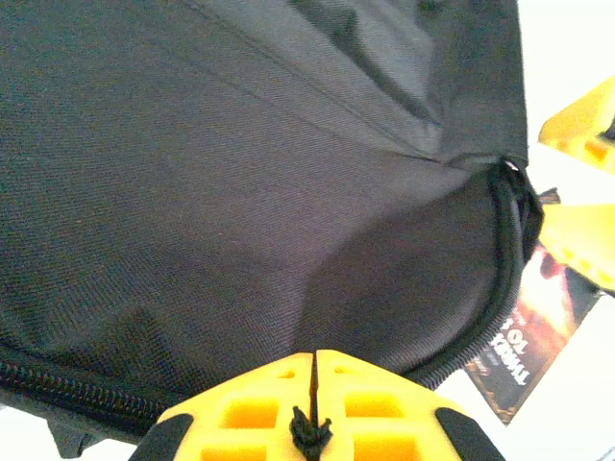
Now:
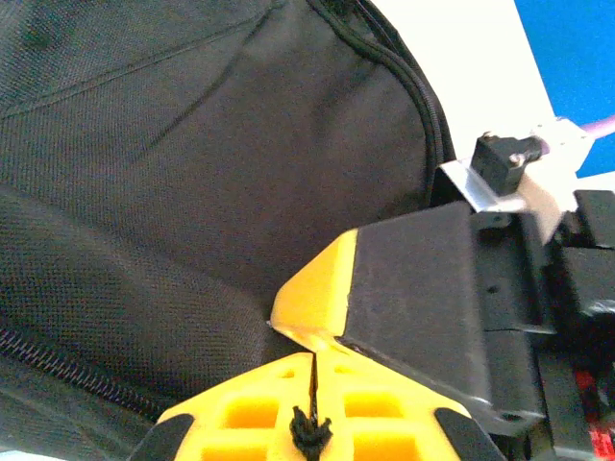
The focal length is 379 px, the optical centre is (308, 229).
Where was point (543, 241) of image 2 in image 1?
out of view
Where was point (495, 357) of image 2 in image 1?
out of view
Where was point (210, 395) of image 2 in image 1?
on the gripper
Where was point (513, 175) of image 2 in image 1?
out of view
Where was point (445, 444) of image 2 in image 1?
on the gripper
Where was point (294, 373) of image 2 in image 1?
on the gripper
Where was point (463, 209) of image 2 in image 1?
moved
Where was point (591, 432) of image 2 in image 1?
out of view
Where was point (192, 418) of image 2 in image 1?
on the gripper
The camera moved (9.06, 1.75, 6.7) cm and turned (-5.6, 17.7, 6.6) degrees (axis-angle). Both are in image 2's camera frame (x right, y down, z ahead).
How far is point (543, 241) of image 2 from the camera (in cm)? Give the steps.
In image 1: out of view, so can't triangulate
Depth by eye ≈ 11.5 cm
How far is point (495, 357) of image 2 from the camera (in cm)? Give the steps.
In image 1: out of view, so can't triangulate
Depth by eye ≈ 9.4 cm
